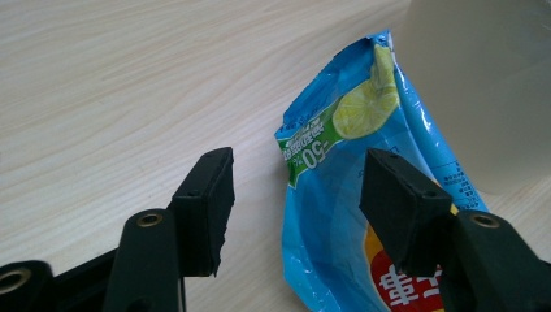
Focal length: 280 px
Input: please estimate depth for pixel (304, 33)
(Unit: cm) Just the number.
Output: 29.3
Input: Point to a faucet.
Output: not in this picture
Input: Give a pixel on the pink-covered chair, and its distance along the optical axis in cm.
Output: not in this picture
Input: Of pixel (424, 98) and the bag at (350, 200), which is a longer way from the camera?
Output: pixel (424, 98)
